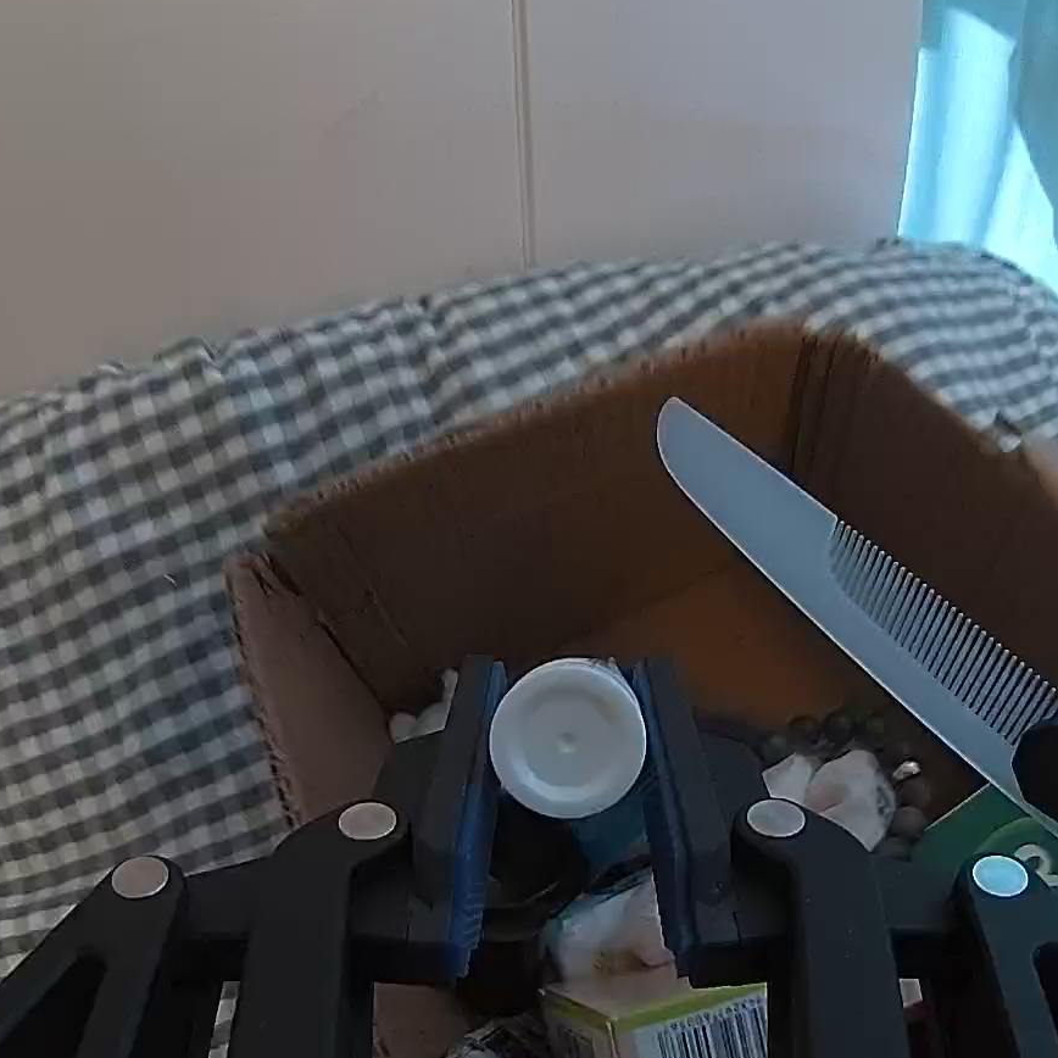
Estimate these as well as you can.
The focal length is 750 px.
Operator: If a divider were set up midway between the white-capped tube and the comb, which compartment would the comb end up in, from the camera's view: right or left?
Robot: right
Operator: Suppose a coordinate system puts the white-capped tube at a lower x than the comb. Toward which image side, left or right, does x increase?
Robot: right
